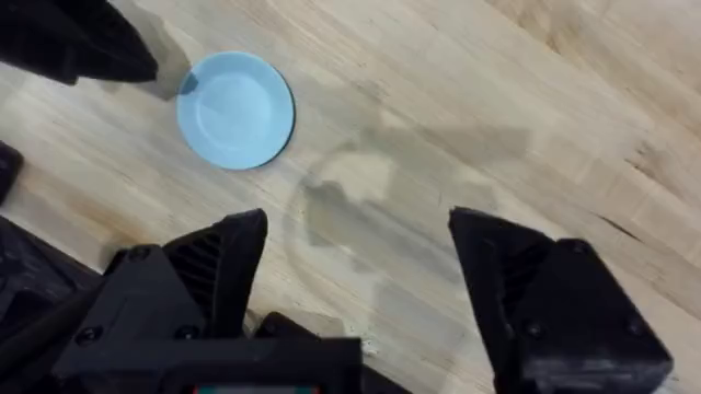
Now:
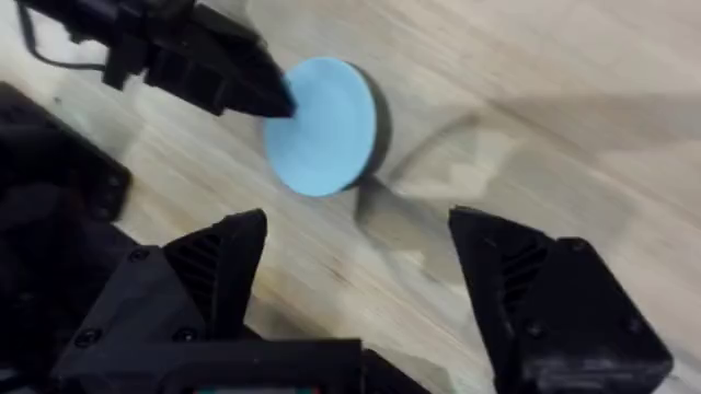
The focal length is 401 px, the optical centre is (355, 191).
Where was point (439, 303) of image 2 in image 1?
[338, 265]
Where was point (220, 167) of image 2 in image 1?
[131, 150]
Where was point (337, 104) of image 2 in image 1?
[252, 96]
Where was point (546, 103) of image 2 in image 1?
[416, 104]
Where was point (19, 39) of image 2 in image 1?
out of view
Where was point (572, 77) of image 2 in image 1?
[433, 85]
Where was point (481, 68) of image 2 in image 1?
[370, 74]
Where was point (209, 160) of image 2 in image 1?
[119, 143]
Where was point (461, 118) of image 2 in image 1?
[355, 113]
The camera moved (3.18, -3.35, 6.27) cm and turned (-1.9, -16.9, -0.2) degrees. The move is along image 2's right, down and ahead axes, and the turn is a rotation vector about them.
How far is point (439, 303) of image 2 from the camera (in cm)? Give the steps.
Match in image 1: (338, 265)
Lens distortion: small
With the camera's turn undone = (338, 265) rotated by (1.9, 16.9, 0.2) degrees = (458, 254)
Disparity in y = 254 − 303 = -49 px
Pixels from centre = 254 − 191 = 63 px
Depth = (focal length × move down − pixels from centre × move ahead) / disparity = (401 × (-3.35) − 63 × 6.27) / (-49) = (-1343.35 − 395.01) / (-49) = -1738.36 / (-49) = 35.5 cm
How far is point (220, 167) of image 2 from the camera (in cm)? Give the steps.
Match in image 1: (131, 150)
Lens distortion: small
With the camera's turn undone = (131, 150) rotated by (1.9, 16.9, 0.2) degrees = (267, 141)
Disparity in x = 267 − 220 = 47 px
Pixels from centre = 267 − 355 = -88 px
Depth = (focal length × move right − pixels from centre × move ahead) / disparity = (401 × 3.18 − (-88) × 6.27) / 47 = (1275.18 − (-551.76)) / 47 = 1826.94 / 47 = 38.9 cm
